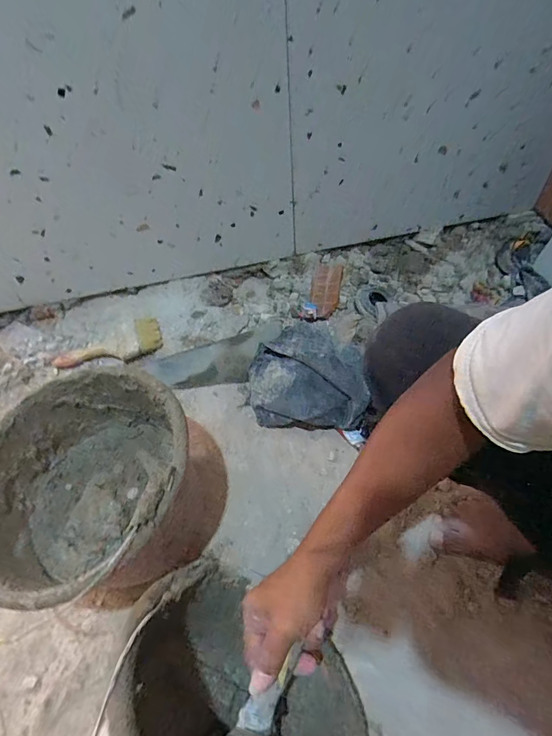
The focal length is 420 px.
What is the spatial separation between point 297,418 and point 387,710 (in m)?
0.400

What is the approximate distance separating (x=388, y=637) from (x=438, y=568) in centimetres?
11.7

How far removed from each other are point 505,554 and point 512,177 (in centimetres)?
76.9

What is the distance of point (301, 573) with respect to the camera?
382 millimetres

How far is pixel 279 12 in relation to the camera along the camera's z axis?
0.667 m

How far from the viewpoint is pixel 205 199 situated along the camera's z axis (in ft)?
2.738

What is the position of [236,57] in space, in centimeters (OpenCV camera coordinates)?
(-6.2, -49.3, 67.5)

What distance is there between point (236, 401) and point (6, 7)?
63.7 cm

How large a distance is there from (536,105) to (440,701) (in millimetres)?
981

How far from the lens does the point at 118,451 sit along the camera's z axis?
24.07 inches

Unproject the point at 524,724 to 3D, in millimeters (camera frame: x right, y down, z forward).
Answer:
(285, 410, 460)

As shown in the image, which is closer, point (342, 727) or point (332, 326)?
point (342, 727)

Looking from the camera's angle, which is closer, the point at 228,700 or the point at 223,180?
the point at 228,700

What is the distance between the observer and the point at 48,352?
855mm

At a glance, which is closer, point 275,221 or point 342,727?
point 342,727

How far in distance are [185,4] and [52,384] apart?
23.80 inches

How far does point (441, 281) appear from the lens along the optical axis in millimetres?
912

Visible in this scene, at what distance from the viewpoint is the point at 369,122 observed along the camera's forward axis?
0.864 meters

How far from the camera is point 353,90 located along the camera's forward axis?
77.9cm

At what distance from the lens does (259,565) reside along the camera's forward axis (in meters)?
0.586

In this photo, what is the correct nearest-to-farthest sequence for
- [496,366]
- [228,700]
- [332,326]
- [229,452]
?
1. [496,366]
2. [228,700]
3. [229,452]
4. [332,326]

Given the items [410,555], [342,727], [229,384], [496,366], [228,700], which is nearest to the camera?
[496,366]

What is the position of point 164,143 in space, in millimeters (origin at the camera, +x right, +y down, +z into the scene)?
(-194, -392, 743)
